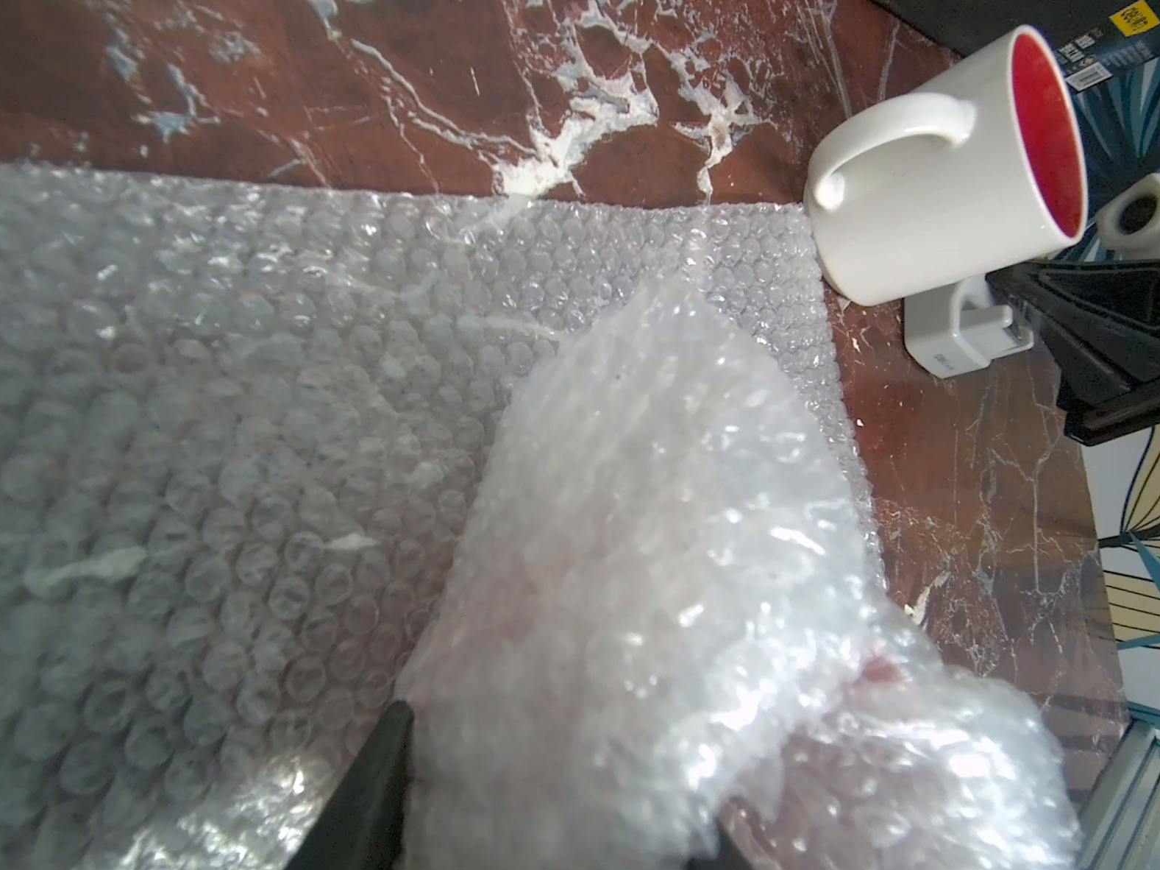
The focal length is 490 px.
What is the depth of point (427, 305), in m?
0.148
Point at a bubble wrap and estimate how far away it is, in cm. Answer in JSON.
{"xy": [157, 397], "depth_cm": 11.3}
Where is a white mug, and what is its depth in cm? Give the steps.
Position in the image: (947, 182)
Edge pixels: (915, 90), (976, 273)
Size in pixels = sqrt((976 - 915)**2 + (273 - 90)**2) = 193 px
Real size ~ 8.4 cm
Distance from the camera = focal length * real size / size in pixels = 490 * 8.4 / 193 = 21.3 cm
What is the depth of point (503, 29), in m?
0.172
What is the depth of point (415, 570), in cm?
13.9
